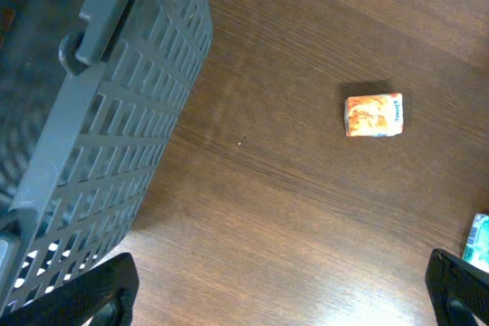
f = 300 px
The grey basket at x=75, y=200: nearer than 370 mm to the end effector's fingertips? yes
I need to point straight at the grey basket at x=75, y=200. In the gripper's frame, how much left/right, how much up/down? left: 153 mm; down: 47 mm
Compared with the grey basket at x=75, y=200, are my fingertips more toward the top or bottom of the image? bottom
